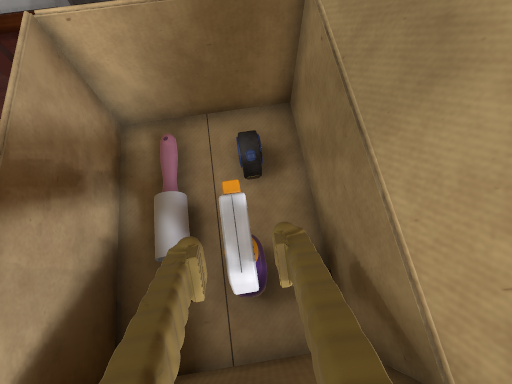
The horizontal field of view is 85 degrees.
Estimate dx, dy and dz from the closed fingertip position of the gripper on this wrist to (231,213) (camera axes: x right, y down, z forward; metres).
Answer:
(-0.008, -0.033, 0.015)

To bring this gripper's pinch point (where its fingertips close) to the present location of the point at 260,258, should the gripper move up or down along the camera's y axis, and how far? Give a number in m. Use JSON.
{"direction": "down", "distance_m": 0.027}

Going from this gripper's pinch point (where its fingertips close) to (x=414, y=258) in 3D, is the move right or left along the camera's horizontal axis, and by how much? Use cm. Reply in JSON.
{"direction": "right", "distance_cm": 13.4}

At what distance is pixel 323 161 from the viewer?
39.1 centimetres

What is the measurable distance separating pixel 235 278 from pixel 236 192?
0.242ft

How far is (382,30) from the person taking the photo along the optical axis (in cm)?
25.8

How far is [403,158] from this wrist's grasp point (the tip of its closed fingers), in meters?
0.155

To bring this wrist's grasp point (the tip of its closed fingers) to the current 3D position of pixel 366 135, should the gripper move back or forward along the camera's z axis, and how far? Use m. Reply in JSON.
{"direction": "forward", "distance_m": 0.029}

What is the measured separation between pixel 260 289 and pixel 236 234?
0.469 ft

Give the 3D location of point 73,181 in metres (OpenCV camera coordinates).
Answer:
(-0.237, -0.014, 0.365)

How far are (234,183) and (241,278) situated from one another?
0.271 feet

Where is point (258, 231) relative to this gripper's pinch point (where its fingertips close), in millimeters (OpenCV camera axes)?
(17, 14, 236)

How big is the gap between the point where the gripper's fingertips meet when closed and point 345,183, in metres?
0.159

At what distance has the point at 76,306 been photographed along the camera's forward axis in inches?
13.15

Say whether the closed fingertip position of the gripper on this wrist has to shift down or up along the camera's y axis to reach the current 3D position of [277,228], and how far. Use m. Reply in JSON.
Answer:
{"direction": "up", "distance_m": 0.023}

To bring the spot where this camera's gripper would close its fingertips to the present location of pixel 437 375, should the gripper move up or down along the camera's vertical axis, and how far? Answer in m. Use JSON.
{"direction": "down", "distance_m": 0.077}

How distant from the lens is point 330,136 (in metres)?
0.346

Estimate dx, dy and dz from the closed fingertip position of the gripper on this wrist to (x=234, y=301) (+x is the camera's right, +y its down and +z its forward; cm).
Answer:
(-1.9, 11.4, 19.8)

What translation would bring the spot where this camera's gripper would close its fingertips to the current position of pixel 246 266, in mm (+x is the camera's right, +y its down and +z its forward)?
(6, 9, 1)

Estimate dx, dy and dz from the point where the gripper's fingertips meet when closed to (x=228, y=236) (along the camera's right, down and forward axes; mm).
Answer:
(-10, -14, 8)
